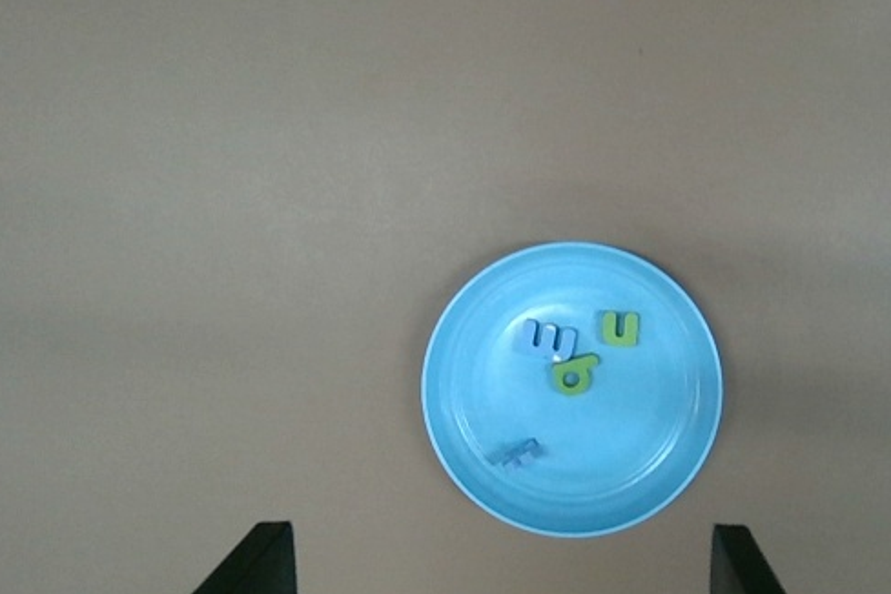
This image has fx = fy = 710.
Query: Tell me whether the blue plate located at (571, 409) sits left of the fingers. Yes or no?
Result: No.
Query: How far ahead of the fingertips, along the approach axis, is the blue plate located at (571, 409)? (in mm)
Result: 323 millimeters.
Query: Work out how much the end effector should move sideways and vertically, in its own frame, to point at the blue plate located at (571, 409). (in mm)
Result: Right by 26 millimeters and down by 43 millimeters.
